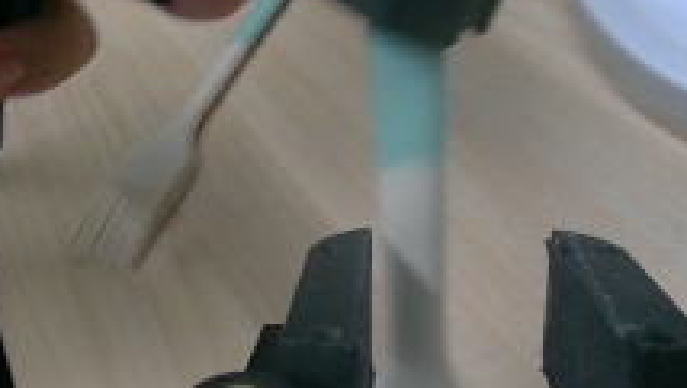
1. Under 70 millimeters from the camera, the spot at (682, 190)?
no
2. How far from the spot at (669, 229) is the spot at (242, 309) (mm)? Reply in plain English.
Straight-line distance, the spot at (242, 309) to the spot at (669, 229): 117 millimeters.
3. Give me the range from the camera to the spot at (563, 171). I need it in mm. Answer in a sentence.
Judging by eye, the spot at (563, 171) is 186 millimeters from the camera.
